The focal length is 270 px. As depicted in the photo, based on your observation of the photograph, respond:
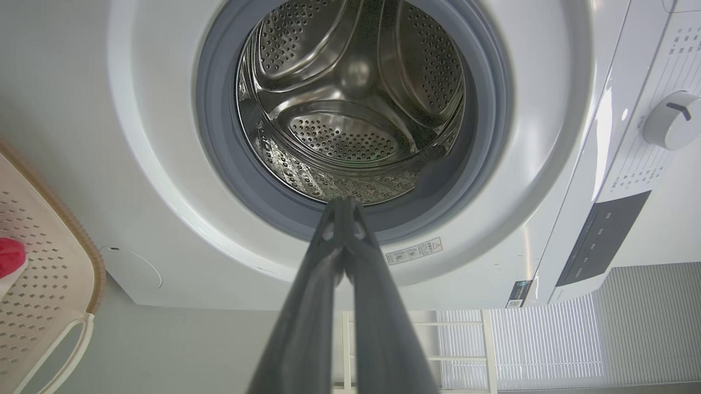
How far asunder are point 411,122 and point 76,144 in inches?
24.66

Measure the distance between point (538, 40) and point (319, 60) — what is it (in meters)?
0.484

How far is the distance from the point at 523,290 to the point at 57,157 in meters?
0.676

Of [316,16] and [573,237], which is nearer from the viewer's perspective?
[573,237]

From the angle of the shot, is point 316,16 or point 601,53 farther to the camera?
point 316,16

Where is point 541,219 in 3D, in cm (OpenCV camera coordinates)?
(23.9, 3.9, 33.1)

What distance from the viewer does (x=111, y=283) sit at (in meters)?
0.490

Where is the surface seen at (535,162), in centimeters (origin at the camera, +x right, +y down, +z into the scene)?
(21.4, -3.0, 30.5)

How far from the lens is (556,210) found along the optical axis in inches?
12.70

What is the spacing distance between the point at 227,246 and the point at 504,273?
41.0 centimetres

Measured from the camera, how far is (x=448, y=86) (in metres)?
0.616

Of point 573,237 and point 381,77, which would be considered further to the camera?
point 381,77

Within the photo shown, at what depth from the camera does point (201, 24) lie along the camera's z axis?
0.258m

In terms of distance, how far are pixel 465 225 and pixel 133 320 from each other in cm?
66.6

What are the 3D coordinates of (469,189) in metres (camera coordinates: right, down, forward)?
(0.149, 0.000, 0.333)

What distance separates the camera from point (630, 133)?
0.268 meters

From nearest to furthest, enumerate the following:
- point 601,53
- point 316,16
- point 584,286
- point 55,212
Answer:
point 601,53, point 55,212, point 584,286, point 316,16

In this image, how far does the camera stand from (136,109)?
30.4 cm

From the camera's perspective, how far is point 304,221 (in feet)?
1.299

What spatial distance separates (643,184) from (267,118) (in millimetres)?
714

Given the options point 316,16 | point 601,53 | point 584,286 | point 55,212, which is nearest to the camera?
point 601,53

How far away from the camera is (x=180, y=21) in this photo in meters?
0.257

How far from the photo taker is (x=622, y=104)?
254 mm
